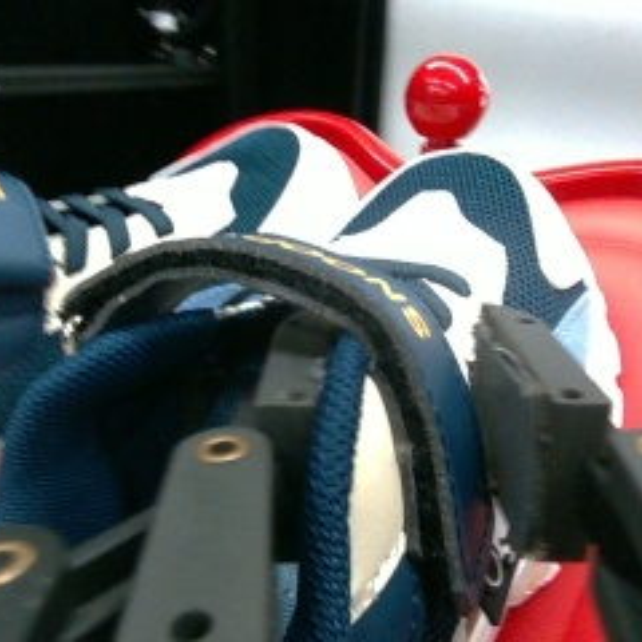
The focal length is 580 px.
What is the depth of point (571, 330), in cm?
13.4
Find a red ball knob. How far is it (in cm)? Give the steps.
Pixel: (445, 92)
Endpoints: (406, 116), (486, 84)
Span in the image = sqrt((486 - 406)**2 + (116 - 84)**2) = 86 px
Real span ~ 3.1 cm
Depth = focal length * real span / span in the image = 580 * 3.1 / 86 = 20.9 cm
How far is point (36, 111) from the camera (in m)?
1.047
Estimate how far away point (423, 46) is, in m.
1.541
